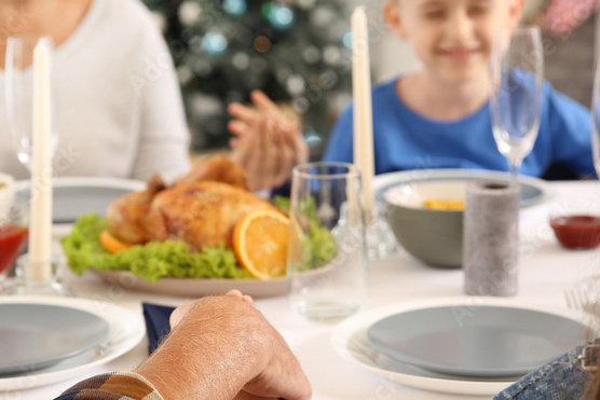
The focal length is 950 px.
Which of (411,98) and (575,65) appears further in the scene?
(575,65)

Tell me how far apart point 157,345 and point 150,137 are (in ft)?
5.37

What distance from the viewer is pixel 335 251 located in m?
1.22

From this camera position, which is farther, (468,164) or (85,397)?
(468,164)

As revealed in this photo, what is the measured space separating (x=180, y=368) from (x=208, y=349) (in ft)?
0.15

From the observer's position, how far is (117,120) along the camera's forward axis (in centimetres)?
268

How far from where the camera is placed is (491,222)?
4.22ft

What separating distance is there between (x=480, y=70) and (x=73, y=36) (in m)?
1.11

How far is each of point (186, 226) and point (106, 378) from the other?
550 millimetres

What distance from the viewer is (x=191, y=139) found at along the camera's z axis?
181 inches

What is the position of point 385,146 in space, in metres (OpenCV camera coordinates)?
(0.23, -0.14, 2.57)

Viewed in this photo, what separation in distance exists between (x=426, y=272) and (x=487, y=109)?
1243mm

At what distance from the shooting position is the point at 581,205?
177 cm

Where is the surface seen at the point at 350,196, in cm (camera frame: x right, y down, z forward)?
(6, 0, 121)

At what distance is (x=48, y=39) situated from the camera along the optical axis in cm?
139

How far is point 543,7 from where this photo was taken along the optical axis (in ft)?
17.5

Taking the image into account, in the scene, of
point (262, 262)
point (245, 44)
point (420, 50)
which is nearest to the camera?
point (262, 262)

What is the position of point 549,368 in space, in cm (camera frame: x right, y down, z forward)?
(19, 13, 71)

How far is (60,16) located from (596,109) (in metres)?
1.68

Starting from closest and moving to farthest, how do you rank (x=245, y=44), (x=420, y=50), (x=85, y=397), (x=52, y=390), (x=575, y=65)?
(x=85, y=397), (x=52, y=390), (x=420, y=50), (x=245, y=44), (x=575, y=65)

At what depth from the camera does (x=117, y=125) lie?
2677mm

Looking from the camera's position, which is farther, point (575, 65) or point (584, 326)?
point (575, 65)

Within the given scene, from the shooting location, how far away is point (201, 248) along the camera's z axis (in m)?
1.31
